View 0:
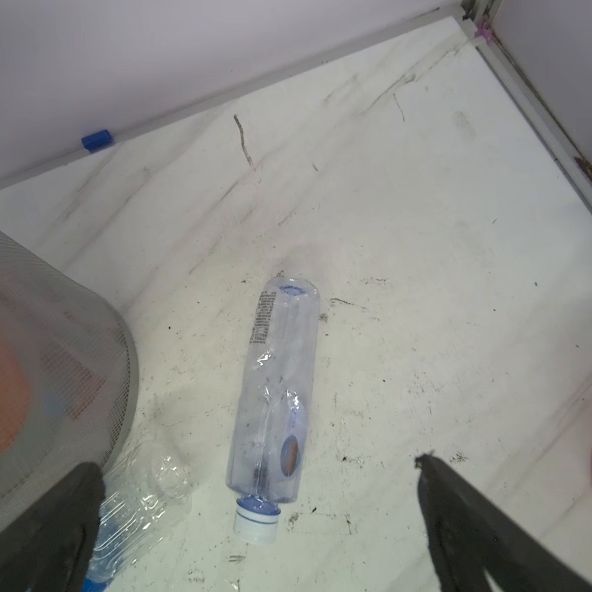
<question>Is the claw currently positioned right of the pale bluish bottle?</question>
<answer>No.</answer>
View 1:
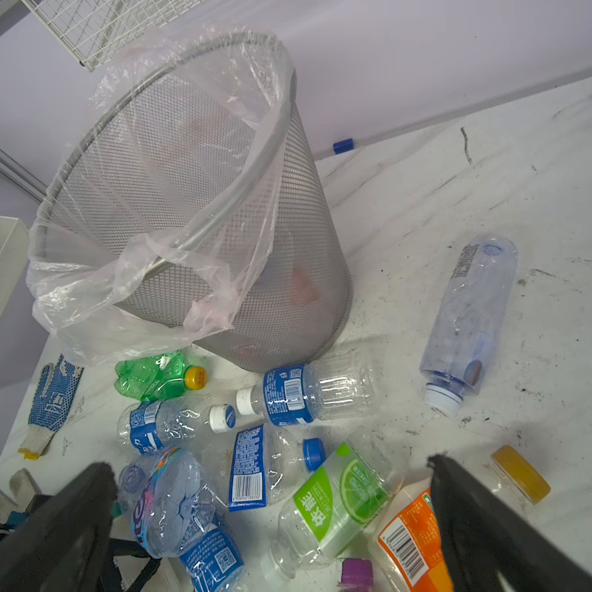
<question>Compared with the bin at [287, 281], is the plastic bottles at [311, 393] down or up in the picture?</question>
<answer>Down.</answer>
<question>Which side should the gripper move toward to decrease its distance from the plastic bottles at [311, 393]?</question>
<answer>Right.</answer>
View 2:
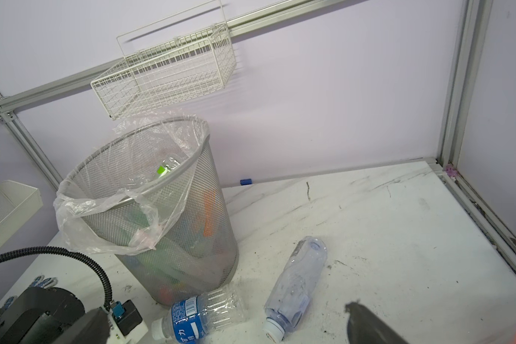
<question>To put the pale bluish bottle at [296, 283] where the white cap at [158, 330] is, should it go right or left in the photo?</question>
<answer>Left.</answer>
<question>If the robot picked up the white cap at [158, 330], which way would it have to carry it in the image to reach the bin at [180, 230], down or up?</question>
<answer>Up.</answer>
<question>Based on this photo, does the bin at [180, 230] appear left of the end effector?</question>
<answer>Yes.</answer>
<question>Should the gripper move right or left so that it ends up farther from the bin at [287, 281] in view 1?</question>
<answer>Left.</answer>
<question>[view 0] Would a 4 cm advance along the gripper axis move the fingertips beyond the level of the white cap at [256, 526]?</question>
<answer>No.</answer>
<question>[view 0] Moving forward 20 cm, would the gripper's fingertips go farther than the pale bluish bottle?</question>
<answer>Yes.</answer>
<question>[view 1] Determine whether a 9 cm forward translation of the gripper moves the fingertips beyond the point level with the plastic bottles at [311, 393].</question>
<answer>No.</answer>
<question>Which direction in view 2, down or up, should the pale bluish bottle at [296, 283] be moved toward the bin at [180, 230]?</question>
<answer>Up.</answer>
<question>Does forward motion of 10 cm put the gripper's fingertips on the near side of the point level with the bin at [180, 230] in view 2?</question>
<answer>Yes.</answer>
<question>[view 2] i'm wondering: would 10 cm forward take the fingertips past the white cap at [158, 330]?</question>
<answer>No.</answer>
